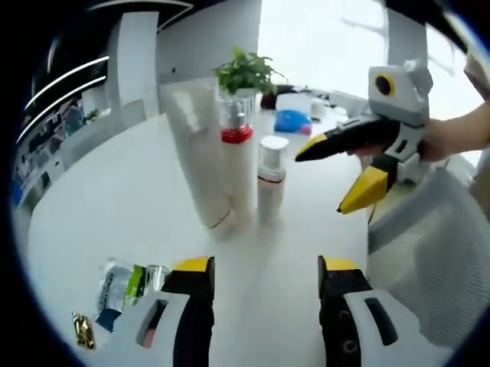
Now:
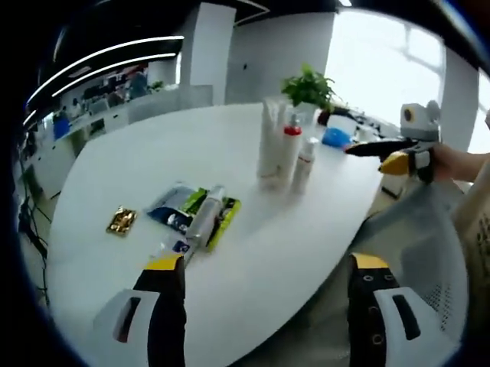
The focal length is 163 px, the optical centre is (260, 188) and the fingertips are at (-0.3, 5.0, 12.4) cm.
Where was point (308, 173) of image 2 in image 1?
[280, 197]
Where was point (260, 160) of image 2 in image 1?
[197, 203]
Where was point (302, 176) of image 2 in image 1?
[273, 201]
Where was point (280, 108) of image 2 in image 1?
[201, 100]
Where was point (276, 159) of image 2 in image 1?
[223, 189]
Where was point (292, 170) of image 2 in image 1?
[253, 194]
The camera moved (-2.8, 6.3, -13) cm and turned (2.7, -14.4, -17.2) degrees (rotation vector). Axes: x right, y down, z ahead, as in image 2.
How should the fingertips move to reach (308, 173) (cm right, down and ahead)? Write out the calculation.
In image 1: (280, 197)
Lens distortion: small
Without the rotation = (280, 197) rotated by (-2.7, 14.4, 17.2) degrees = (318, 218)
Shift in y = 218 - 173 = 45 px
Pixels from centre = 218 - 188 = 30 px
Depth = (focal length * move down - pixels from centre * move ahead) / shift = (163 * 6.3 - 30 * (-13)) / 45 = (1026.9 - (-390)) / 45 = 1416.9 / 45 = 31.5 cm
Right of the camera: about 9.5 cm
Down from the camera: about -3.0 cm
Offset = (right, down, depth) - fingertips = (9.5, -3.0, 31.5) - (-0.3, 5.0, 12.4) = (9.8, -8.0, 19.1) cm
Between the fingers? no
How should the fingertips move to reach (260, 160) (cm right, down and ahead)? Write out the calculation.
In image 1: (197, 203)
Lens distortion: small
Without the rotation = (197, 203) rotated by (-2.7, 14.4, 17.2) degrees = (238, 197)
Shift in y = 197 - 160 = 37 px
Pixels from centre = 197 - 188 = 9 px
Depth = (focal length * move down - pixels from centre * move ahead) / shift = (163 * 6.3 - 9 * (-13)) / 37 = (1026.9 - (-117)) / 37 = 1143.9 / 37 = 30.9 cm
Right of the camera = (x - centre x) * depth / focal length = (260 - 260) * 30.9 / 163 = 0.0 cm
Down from the camera = (y - centre y) * depth / focal length = (160 - 188) * 30.9 / 163 = -5.3 cm
Offset = (right, down, depth) - fingertips = (0.0, -5.3, 30.9) - (-0.3, 5.0, 12.4) = (0.3, -10.3, 18.5) cm
Between the fingers? no
